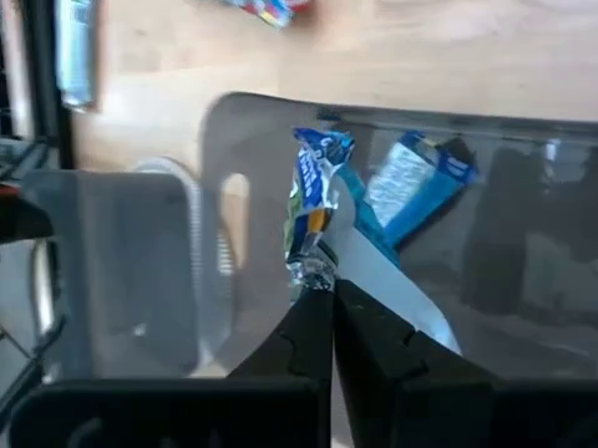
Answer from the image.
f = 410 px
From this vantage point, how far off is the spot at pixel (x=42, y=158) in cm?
Somewhere near 45.1 cm.
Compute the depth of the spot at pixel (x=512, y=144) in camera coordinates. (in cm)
The camera is 18.4 cm from the spot at pixel (x=512, y=144).
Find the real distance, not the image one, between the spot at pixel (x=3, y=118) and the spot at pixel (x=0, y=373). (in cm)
Best guess: 351.9 cm.
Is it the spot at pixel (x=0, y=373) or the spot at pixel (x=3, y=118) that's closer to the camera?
Looks like the spot at pixel (x=3, y=118).
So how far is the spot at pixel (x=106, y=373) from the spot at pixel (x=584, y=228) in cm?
Somewhere around 39.0 cm.
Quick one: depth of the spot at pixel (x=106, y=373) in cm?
Roughly 37.4 cm from the viewpoint.
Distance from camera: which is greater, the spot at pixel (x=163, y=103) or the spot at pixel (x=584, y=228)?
I think the spot at pixel (x=163, y=103).
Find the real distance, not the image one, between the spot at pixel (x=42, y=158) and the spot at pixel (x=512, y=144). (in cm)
47.3 cm or so.
